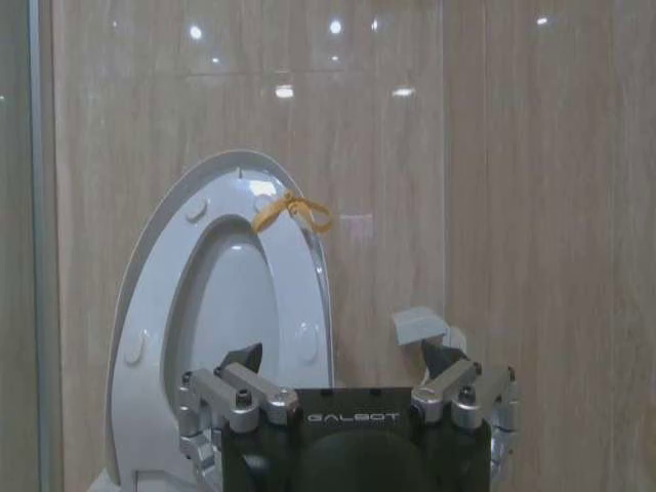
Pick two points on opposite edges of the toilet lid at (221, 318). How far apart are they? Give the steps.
Physical span ~ 38.5 cm
Edges: (115, 322), (329, 315)
Span in pixels = sqrt((329 - 115)**2 + (322 - 315)**2) = 214 px
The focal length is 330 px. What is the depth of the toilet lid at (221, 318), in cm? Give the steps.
Distance = focal length * physical span / span in pixels = 330 * 38.5 / 214 = 59.4 cm
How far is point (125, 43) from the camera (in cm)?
91.2
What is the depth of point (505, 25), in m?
0.56
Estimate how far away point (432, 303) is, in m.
0.90
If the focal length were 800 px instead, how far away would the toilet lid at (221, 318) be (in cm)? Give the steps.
Distance = focal length * physical span / span in pixels = 800 * 38.5 / 214 = 143.9 cm
